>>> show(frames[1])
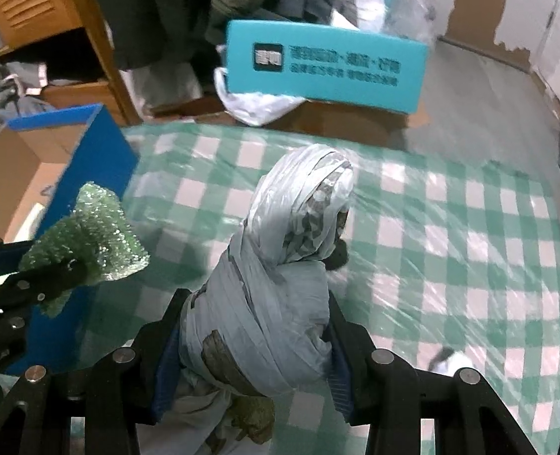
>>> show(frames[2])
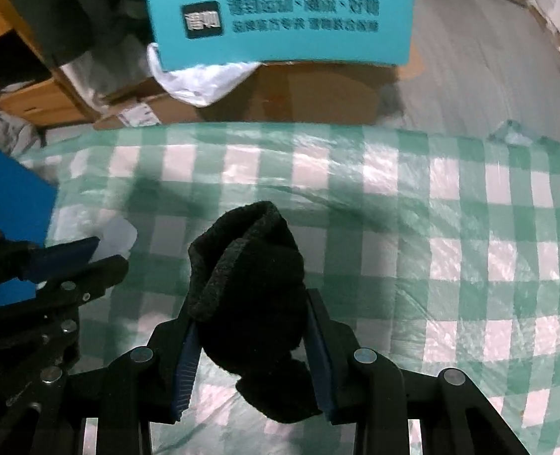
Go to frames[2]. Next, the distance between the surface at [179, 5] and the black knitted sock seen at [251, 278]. 37.5 cm.
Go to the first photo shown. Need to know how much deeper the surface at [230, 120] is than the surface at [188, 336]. 62.6 cm.
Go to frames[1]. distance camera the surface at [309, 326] 9.1 cm.
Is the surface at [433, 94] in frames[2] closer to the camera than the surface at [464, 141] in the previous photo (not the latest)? Yes.
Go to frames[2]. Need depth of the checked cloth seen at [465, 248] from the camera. 22.9 cm.
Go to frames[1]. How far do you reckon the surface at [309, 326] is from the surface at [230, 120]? 70.6 cm.
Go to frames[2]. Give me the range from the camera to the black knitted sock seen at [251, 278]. 9.8 cm.
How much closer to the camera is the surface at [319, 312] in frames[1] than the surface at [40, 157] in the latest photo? 19.6 cm.
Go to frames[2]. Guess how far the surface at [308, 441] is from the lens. 19.8 cm.
